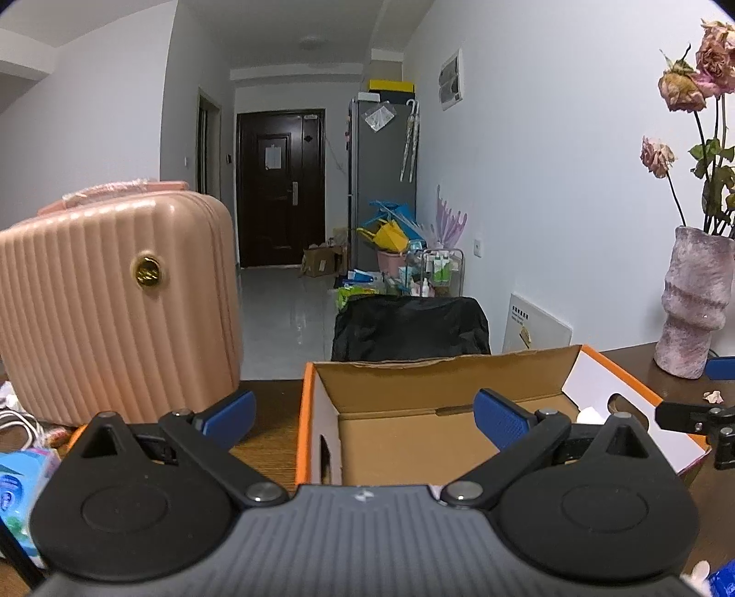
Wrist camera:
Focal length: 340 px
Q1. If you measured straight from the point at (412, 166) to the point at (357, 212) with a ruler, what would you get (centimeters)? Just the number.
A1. 62

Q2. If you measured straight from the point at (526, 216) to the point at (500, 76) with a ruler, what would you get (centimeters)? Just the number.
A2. 70

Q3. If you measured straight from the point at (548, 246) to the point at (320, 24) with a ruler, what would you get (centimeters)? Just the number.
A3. 308

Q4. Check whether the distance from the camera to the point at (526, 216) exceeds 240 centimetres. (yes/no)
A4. No.

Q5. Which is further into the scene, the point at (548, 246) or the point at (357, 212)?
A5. point at (357, 212)

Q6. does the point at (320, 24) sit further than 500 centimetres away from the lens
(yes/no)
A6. No.

